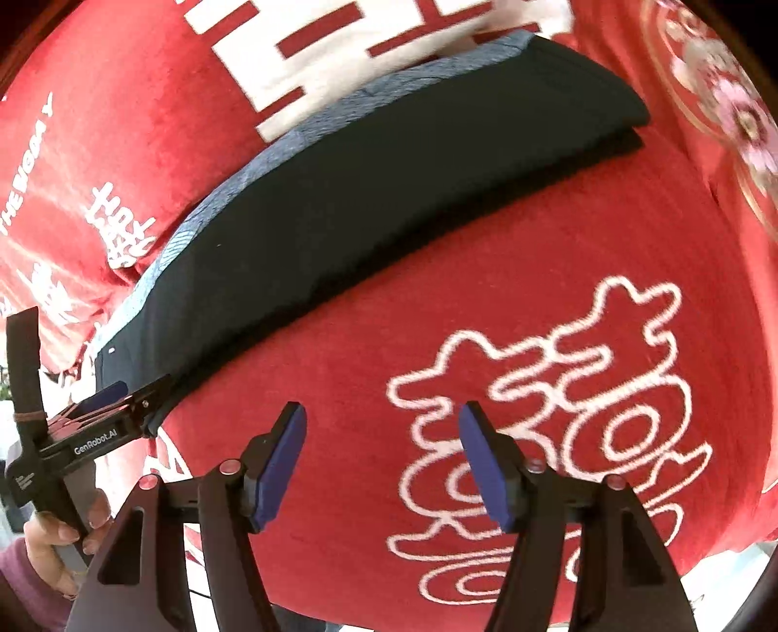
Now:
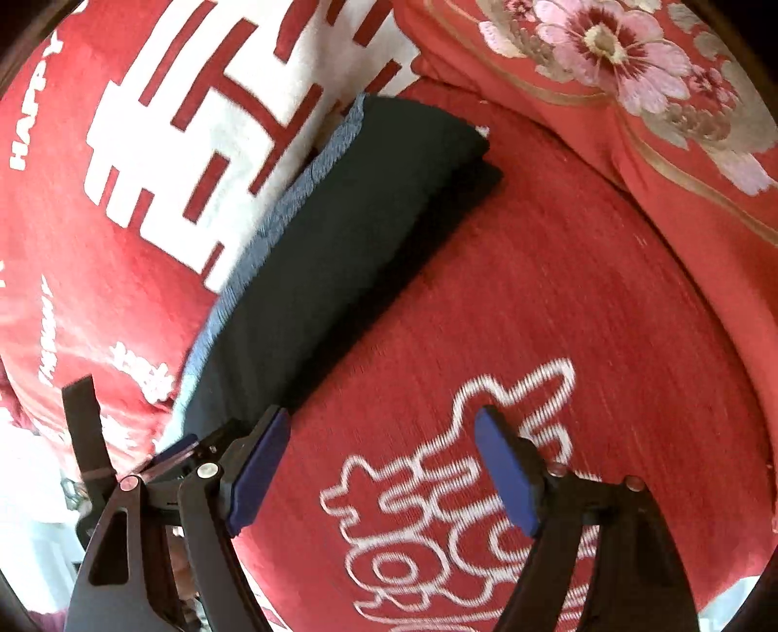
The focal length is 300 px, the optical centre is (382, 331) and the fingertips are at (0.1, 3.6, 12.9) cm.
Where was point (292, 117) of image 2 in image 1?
[455, 12]
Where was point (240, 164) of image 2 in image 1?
[373, 24]
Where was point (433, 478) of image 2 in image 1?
[564, 362]
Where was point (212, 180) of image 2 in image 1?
[332, 25]
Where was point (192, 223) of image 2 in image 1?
[282, 57]
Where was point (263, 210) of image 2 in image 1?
[374, 74]
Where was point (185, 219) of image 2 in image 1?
[277, 49]
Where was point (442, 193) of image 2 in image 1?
[608, 136]
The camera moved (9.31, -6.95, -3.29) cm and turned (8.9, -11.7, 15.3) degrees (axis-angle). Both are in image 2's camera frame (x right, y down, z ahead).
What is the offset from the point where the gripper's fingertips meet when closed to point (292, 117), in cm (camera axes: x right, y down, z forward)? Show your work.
In image 1: (455, 12)
Lens distortion: too large to triangulate
Depth by eye ≈ 19.2 cm
Right of the camera ≈ -7.4 cm
Down from the camera ≈ -17.5 cm
Offset = (right, down, depth) - fingertips = (-7.4, -17.5, 19.2) - (0.1, 3.6, 12.9) = (-7.5, -21.1, 6.3) cm
Between the fingers? no
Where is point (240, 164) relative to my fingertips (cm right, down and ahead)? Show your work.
In image 1: (373, 24)
Lens distortion: large, but it mostly cancels out here
With the camera's turn undone = (373, 24) rotated by (-8.9, 11.7, -15.3) degrees = (367, 112)
Disparity in x = 367 - 240 = 127 px
Pixels from centre = 367 - 382 = -15 px
Depth = (focal length * move right - pixels from centre * move ahead) / disparity = (300 * 9.31 - (-15) * (-3.29)) / 127 = (2793 - 49.35) / 127 = 2743.65 / 127 = 21.6 cm
Right of the camera ≈ -12.7 cm
Down from the camera ≈ -15.0 cm
Offset = (right, down, depth) - fingertips = (-12.7, -15.0, 21.6) - (0.1, 3.6, 12.9) = (-12.8, -18.6, 8.7) cm
Between the fingers? no
